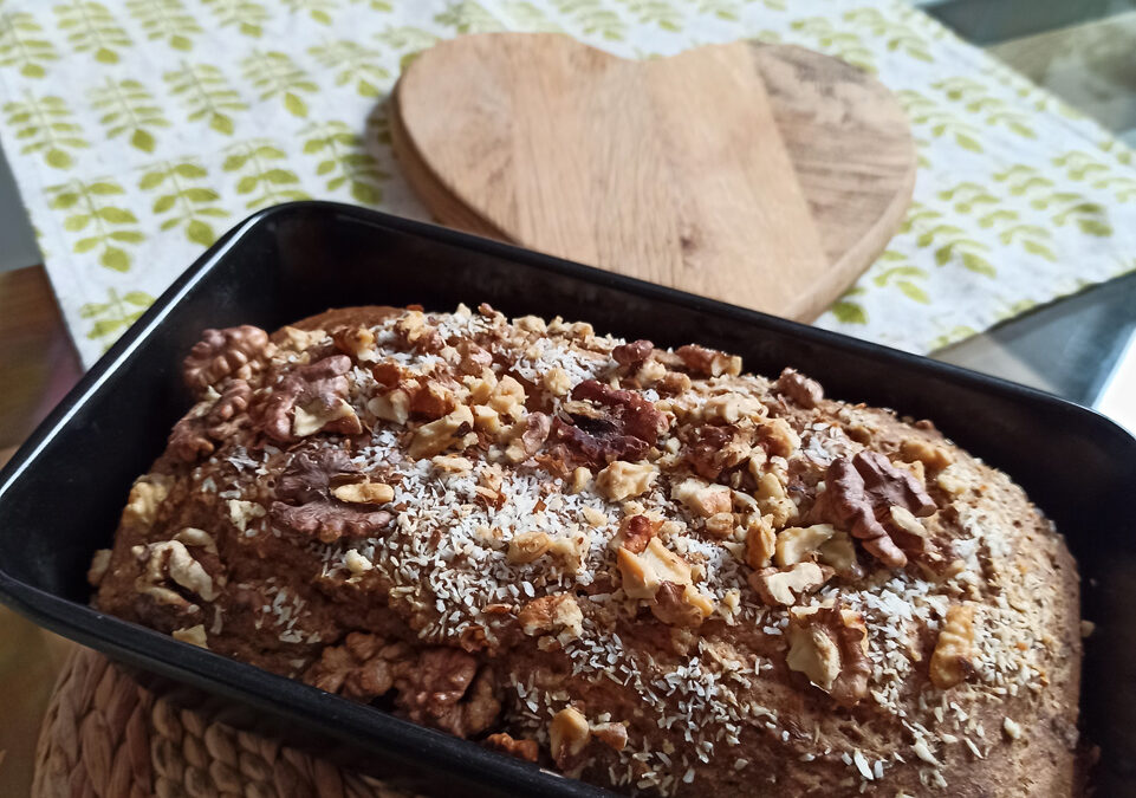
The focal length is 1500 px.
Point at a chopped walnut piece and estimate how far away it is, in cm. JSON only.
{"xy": [329, 520], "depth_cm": 33.7}
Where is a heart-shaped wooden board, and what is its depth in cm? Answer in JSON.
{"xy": [664, 161], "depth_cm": 54.1}
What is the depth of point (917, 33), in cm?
66.7
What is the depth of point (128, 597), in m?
0.343
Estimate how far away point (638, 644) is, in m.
0.327
